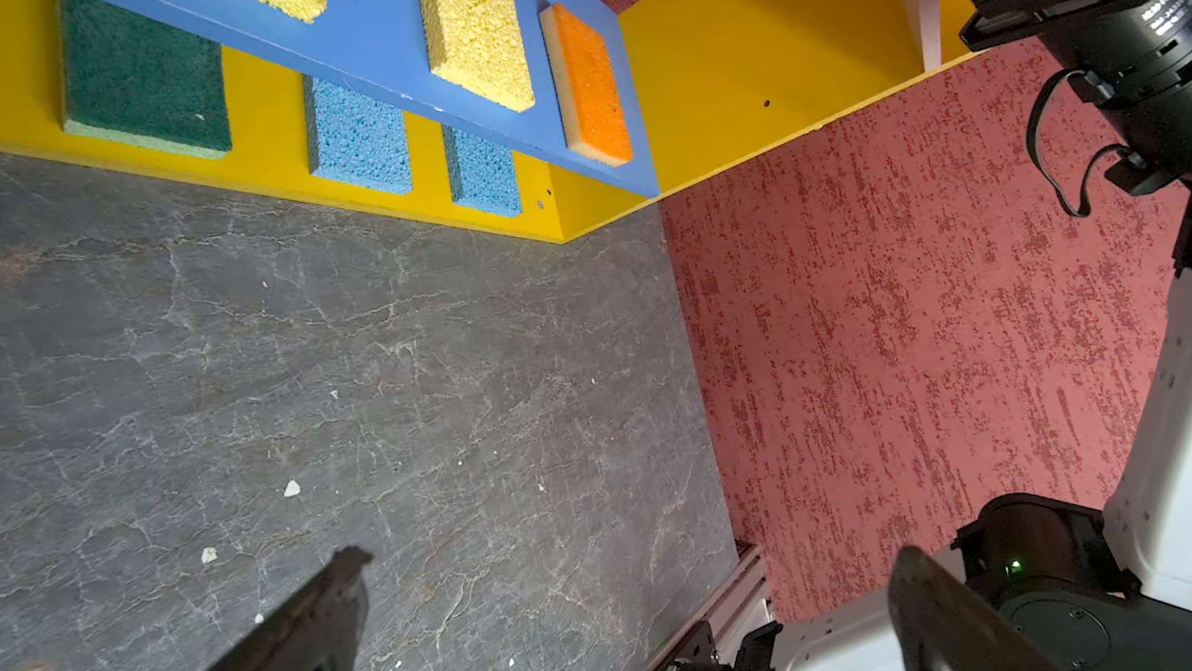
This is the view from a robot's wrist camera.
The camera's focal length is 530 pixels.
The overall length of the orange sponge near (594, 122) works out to 12.7 cm.
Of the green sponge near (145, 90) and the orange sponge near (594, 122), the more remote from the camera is the orange sponge.
